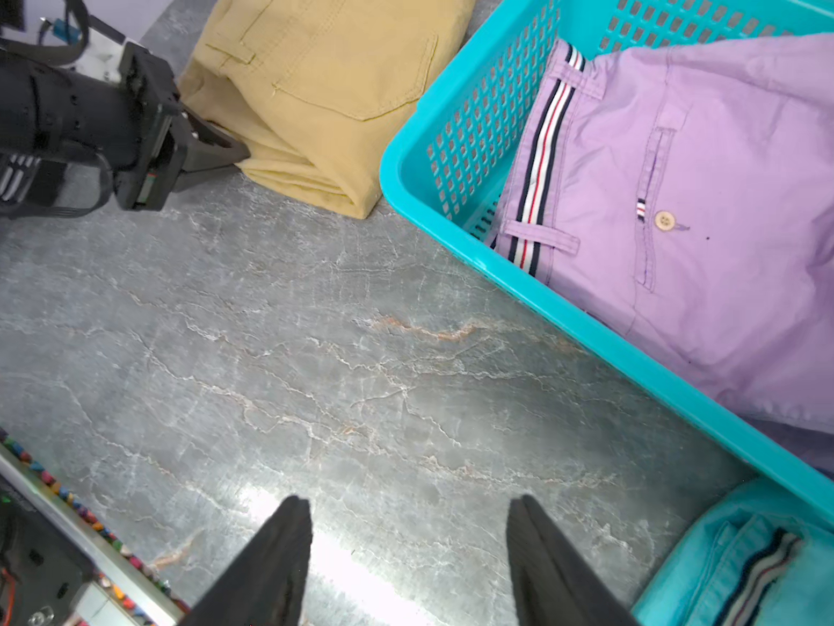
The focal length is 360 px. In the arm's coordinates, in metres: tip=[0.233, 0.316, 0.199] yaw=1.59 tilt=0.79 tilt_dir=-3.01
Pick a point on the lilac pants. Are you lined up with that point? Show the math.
Lilac pants: pixel (752, 195)
Spot straight below the gripper: (435, 473)
Error right in the picture ~ 0.221 m
Error up in the picture ~ 0.173 m
Picture right, in the arm's axes = (cos(yaw), sin(yaw)) = (cos(1.59), sin(1.59)) = (-0.019, 1.000)
Picture up, in the arm's axes = (-sin(yaw), cos(yaw)) = (-1.000, -0.019)
Move = error right * picture right + error up * picture up = 0.221 * (-0.019, 1.000) + 0.173 * (-1.000, -0.019) = (-0.177, 0.218) m
Goal = tip + move = (0.233, 0.316) + (-0.177, 0.218) = (0.056, 0.534) m
Length of the move = sqrt((-0.177)**2 + 0.218**2) = 0.281 m
Lined up (within 0.02 m)? 0.281 >= 0.02, so no
